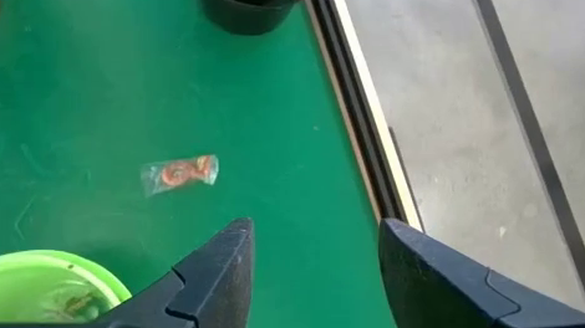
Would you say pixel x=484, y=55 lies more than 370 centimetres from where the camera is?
No.
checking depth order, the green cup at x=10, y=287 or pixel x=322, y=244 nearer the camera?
The green cup at x=10, y=287.
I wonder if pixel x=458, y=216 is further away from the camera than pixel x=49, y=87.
Yes.
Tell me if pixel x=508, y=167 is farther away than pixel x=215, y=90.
Yes.
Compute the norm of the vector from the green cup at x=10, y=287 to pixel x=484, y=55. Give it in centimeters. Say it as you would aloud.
One hundred sixty-eight centimetres.
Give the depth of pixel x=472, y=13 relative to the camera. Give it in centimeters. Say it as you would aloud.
One hundred sixty-one centimetres.
